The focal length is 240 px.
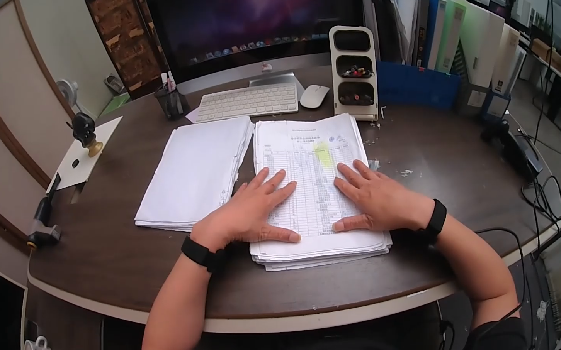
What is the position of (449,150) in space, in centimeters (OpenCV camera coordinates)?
(41.2, -7.0, 47.0)

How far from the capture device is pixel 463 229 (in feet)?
0.83

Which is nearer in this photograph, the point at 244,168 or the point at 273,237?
the point at 273,237

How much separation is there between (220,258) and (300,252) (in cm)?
13.0

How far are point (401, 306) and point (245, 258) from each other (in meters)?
0.26

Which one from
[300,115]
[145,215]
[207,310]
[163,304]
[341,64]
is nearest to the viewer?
[163,304]

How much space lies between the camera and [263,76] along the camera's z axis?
747 millimetres

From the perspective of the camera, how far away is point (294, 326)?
29.2 cm

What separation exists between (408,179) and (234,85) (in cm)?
57.9

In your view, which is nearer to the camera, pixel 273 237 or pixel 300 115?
pixel 273 237

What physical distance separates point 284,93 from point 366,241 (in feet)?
1.46

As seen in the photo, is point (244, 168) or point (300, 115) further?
point (300, 115)

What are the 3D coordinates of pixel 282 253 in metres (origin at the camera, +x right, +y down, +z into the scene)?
(0.004, 0.116, 0.339)

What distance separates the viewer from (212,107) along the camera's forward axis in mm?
622

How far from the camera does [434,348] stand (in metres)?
0.32

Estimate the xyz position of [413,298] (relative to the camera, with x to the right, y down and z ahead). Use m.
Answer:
(0.211, 0.190, 0.292)

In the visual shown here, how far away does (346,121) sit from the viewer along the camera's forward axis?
48.4cm

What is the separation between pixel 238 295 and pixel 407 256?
0.895 feet

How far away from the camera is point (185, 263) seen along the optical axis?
0.28 m

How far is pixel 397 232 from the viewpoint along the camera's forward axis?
34.0 centimetres

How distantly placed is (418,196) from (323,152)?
215 millimetres

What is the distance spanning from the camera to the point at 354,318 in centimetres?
29.2

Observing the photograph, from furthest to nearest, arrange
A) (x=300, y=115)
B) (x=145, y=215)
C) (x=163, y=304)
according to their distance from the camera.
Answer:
(x=300, y=115) → (x=145, y=215) → (x=163, y=304)
